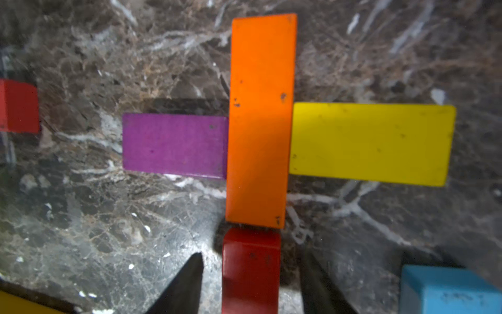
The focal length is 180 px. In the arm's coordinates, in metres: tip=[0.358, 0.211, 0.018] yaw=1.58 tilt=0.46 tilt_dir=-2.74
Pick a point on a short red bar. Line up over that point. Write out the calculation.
Short red bar: pixel (251, 271)
Where the gripper would land: (249, 261)
Gap right in the image ≈ 0.003 m
Gap up in the image ≈ 0.001 m
Image right, in the arm's axes = (cos(yaw), sin(yaw)) = (cos(1.58), sin(1.58)) = (-0.009, 1.000)
Image up, in the arm's axes = (-sin(yaw), cos(yaw)) = (-1.000, -0.009)
Move = gap right × image right + gap up × image up = 0.003 × (-0.009, 1.000) + 0.001 × (-1.000, -0.009) = (-0.001, 0.003) m
Goal = tip + move = (0.358, 0.211) + (-0.001, 0.003) = (0.357, 0.214) m
Distance to move = √((-0.001)² + 0.003²) = 0.003 m
Lined up before moving (within 0.02 m)? 0.003 < 0.02, so yes
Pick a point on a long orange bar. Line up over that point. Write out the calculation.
Long orange bar: pixel (259, 119)
Where the gripper would land: (249, 261)
Gap right in the image ≈ 0.006 m
Gap up in the image ≈ 0.069 m
Image right, in the arm's axes = (cos(yaw), sin(yaw)) = (cos(1.58), sin(1.58)) = (-0.009, 1.000)
Image up, in the arm's axes = (-sin(yaw), cos(yaw)) = (-1.000, -0.009)
Move = gap right × image right + gap up × image up = 0.006 × (-0.009, 1.000) + 0.069 × (-1.000, -0.009) = (-0.069, 0.005) m
Goal = tip + move = (0.358, 0.211) + (-0.069, 0.005) = (0.289, 0.216) m
Distance to move = √((-0.069)² + 0.005²) = 0.069 m
Lined up before moving (within 0.02 m)? 0.069 ≥ 0.02, so no
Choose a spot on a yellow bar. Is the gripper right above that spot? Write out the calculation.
Yellow bar: pixel (372, 144)
Where the gripper would land: (249, 261)
Gap right in the image ≈ 0.054 m
Gap up in the image ≈ 0.059 m
Image right, in the arm's axes = (cos(yaw), sin(yaw)) = (cos(1.58), sin(1.58)) = (-0.009, 1.000)
Image up, in the arm's axes = (-sin(yaw), cos(yaw)) = (-1.000, -0.009)
Move = gap right × image right + gap up × image up = 0.054 × (-0.009, 1.000) + 0.059 × (-1.000, -0.009) = (-0.059, 0.053) m
Goal = tip + move = (0.358, 0.211) + (-0.059, 0.053) = (0.299, 0.264) m
Distance to move = √((-0.059)² + 0.053²) = 0.079 m
Lined up (within 0.02 m)? 0.079 ≥ 0.02, so no
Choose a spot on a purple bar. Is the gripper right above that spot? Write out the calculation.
Purple bar: pixel (174, 145)
Where the gripper would land: (249, 261)
Gap right in the image ≈ -0.037 m
Gap up in the image ≈ 0.058 m
Image right, in the arm's axes = (cos(yaw), sin(yaw)) = (cos(1.58), sin(1.58)) = (-0.009, 1.000)
Image up, in the arm's axes = (-sin(yaw), cos(yaw)) = (-1.000, -0.009)
Move = gap right × image right + gap up × image up = -0.037 × (-0.009, 1.000) + 0.058 × (-1.000, -0.009) = (-0.058, -0.038) m
Goal = tip + move = (0.358, 0.211) + (-0.058, -0.038) = (0.300, 0.173) m
Distance to move = √((-0.058)² + (-0.038)²) = 0.069 m
Lined up (within 0.02 m)? 0.069 ≥ 0.02, so no
